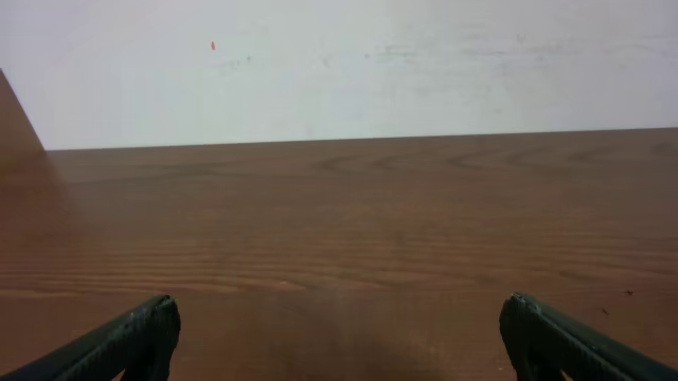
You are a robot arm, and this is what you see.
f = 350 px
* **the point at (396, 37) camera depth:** 53.0 cm
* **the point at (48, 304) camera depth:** 31.6 cm
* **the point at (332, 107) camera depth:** 58.6 cm
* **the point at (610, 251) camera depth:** 34.8 cm
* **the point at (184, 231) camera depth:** 40.4 cm
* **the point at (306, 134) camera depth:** 61.1 cm
